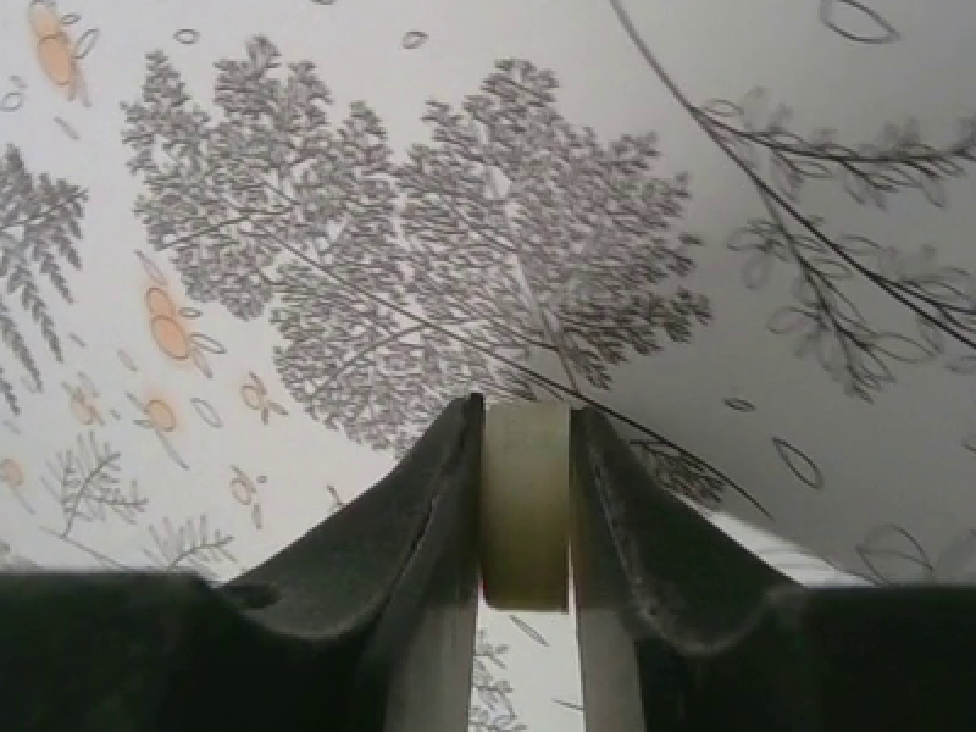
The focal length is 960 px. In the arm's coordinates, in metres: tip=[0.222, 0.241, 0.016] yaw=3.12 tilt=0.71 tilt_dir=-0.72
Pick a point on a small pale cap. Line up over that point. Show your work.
Small pale cap: pixel (528, 511)
Going straight down, the gripper lands at: (544, 407)
Offset right in the image: about 0.010 m
Offset up in the image: about -0.004 m
Image right, in the arm's axes = (cos(yaw), sin(yaw)) = (cos(3.12), sin(3.12)) = (-1.000, 0.022)
Image up, in the arm's axes = (-sin(yaw), cos(yaw)) = (-0.022, -1.000)
Move = offset right * image right + offset up * image up = 0.010 * (-1.000, 0.022) + (-0.004) * (-0.022, -1.000) = (-0.010, 0.004) m
New position = tip + move = (0.222, 0.241) + (-0.010, 0.004) = (0.212, 0.245) m
Distance to move = sqrt((-0.010)^2 + 0.004^2) = 0.011 m
Lined up already (within 0.02 m)? 0.011 < 0.02, so yes
